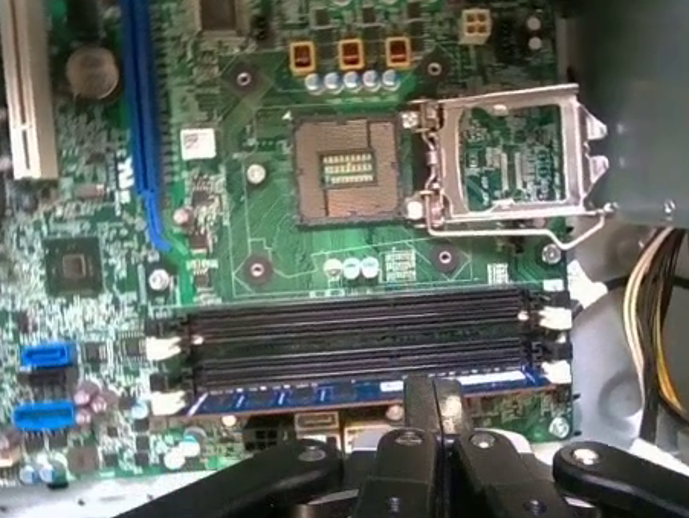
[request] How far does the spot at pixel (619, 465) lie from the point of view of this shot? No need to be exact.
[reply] I'd estimate 10 centimetres.
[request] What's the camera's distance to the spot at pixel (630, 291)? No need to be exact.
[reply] Roughly 24 centimetres from the viewpoint.
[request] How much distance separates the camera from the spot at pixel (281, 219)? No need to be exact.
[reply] Maybe 24 centimetres.
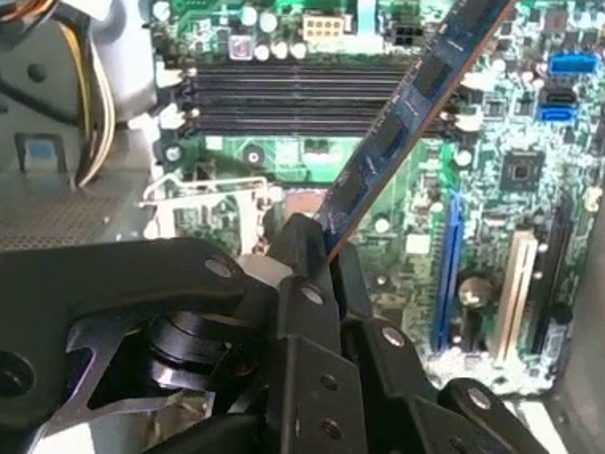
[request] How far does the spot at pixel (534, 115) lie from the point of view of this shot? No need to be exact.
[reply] I'd estimate 34 centimetres.
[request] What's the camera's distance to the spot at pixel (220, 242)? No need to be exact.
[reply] Roughly 36 centimetres from the viewpoint.
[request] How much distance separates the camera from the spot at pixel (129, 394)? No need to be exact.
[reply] Maybe 10 centimetres.
